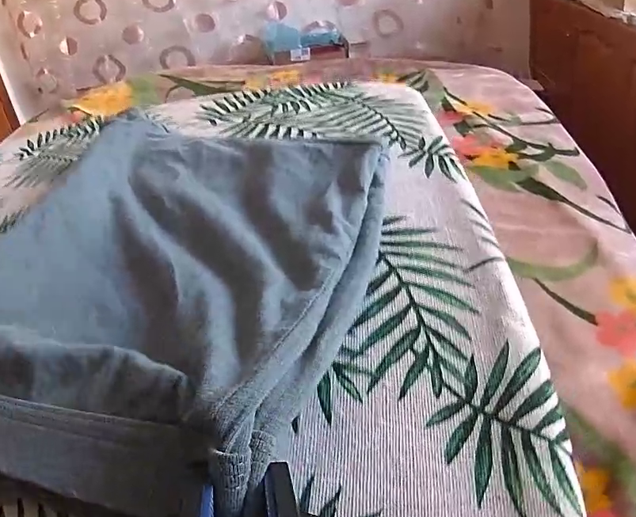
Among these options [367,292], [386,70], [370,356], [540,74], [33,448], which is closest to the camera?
[33,448]

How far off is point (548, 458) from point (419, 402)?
52mm

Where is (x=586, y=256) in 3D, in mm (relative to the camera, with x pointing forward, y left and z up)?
(653, -401, 22)

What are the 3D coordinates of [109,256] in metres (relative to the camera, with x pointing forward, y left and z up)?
(0.234, 0.105, 0.004)

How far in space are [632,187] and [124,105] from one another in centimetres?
150.5

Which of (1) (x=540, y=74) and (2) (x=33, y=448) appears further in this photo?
(1) (x=540, y=74)

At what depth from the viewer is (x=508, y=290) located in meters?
0.210

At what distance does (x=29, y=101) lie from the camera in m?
2.080

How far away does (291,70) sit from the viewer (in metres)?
1.398

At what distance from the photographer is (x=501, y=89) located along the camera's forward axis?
3.920 feet

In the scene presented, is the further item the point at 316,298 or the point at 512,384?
the point at 316,298

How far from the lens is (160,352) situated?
0.170 meters

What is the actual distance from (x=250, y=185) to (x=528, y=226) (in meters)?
0.566

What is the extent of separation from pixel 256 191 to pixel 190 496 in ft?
0.659

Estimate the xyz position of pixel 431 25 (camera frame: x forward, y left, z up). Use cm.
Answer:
(187.4, -50.3, 99.5)

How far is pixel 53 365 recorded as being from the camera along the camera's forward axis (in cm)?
15.4

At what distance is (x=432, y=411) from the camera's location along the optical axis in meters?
0.164

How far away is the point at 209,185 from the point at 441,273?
0.475 feet

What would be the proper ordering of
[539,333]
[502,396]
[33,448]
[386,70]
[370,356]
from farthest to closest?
[386,70] > [539,333] > [370,356] > [502,396] > [33,448]

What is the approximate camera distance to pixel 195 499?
9.0 centimetres

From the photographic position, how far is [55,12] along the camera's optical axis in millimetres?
1818

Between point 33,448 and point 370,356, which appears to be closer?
point 33,448

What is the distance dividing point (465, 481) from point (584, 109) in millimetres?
1791
